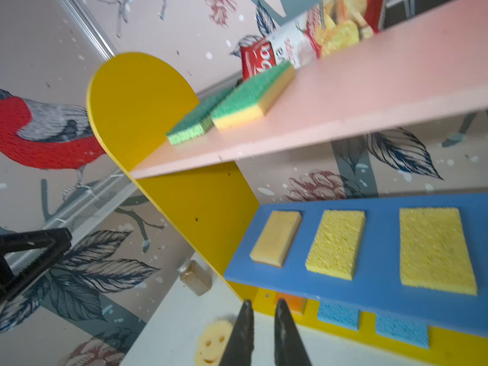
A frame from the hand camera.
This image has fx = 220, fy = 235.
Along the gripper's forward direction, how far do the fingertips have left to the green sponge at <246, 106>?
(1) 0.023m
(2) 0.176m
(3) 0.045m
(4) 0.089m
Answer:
2
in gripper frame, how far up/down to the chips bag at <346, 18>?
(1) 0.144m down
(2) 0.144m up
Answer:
2
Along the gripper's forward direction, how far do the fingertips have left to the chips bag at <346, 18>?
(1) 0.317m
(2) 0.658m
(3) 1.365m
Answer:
1
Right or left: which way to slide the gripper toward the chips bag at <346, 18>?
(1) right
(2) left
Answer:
1
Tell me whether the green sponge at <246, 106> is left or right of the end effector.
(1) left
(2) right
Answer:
1
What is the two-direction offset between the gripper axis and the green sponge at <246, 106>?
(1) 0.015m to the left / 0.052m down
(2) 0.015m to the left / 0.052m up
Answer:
2
